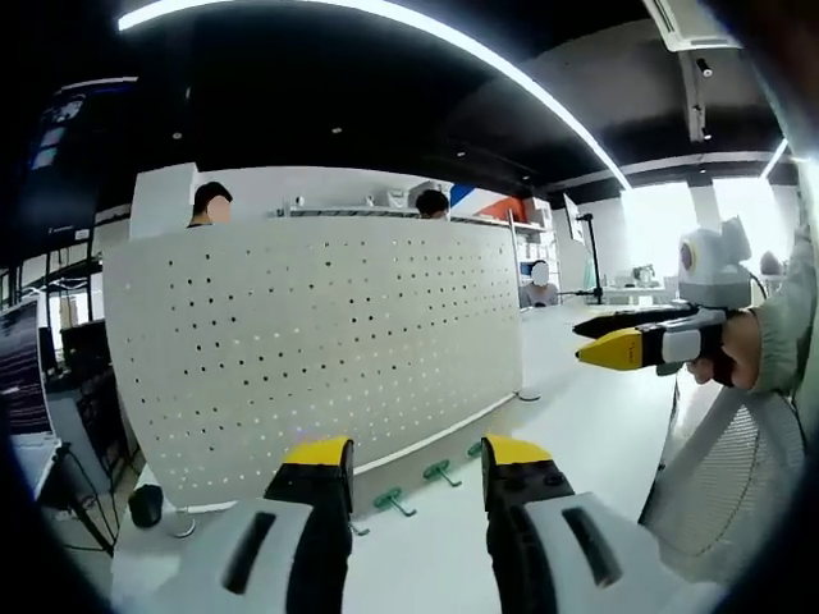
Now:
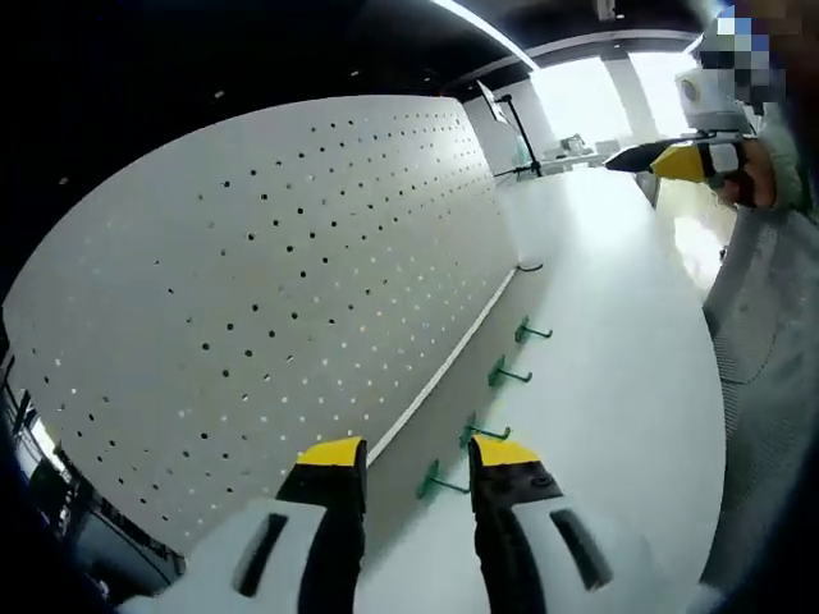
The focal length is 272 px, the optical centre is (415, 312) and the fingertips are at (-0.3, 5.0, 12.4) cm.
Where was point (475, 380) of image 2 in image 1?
[418, 469]
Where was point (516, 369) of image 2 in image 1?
[454, 474]
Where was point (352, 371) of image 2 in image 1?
[329, 422]
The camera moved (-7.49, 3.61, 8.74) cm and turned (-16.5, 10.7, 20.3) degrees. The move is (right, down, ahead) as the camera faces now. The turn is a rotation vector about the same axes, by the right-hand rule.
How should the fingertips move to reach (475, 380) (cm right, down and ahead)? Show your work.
Same point in image 1: (418, 469)
Lens distortion: too large to triangulate
Depth ≈ 32.0 cm
Right of the camera ≈ 7.4 cm
Down from the camera ≈ 8.3 cm
Offset = (right, down, depth) − fingertips = (7.4, 8.3, 32.0) − (-0.3, 5.0, 12.4) = (7.7, 3.3, 19.6) cm
If I closed now, would that point be between the fingertips? no
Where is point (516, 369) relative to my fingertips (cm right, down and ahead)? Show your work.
Same point in image 1: (454, 474)
Lens distortion: too large to triangulate
Depth ≈ 30.6 cm
Right of the camera ≈ 12.2 cm
Down from the camera ≈ 6.7 cm
Offset = (right, down, depth) − fingertips = (12.2, 6.7, 30.6) − (-0.3, 5.0, 12.4) = (12.5, 1.7, 18.2) cm
If I closed now, would that point be between the fingertips? no
